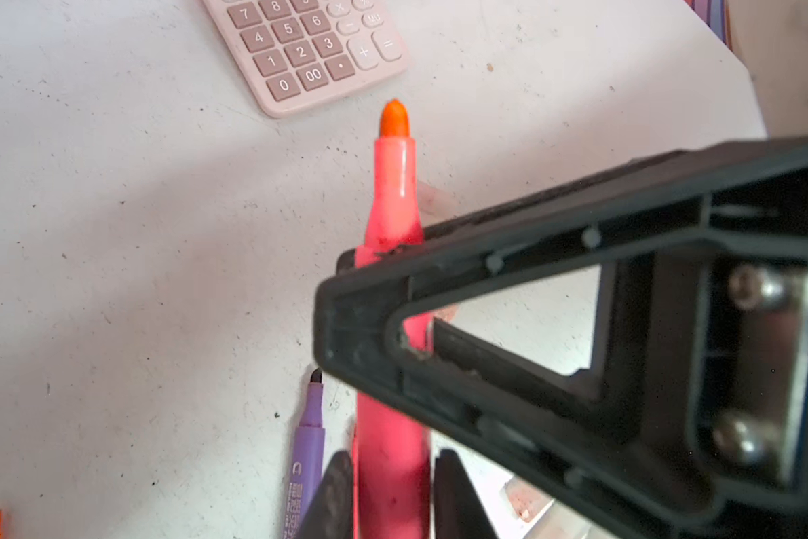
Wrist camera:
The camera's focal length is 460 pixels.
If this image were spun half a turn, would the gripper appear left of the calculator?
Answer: Yes
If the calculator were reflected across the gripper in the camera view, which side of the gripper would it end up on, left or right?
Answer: Right
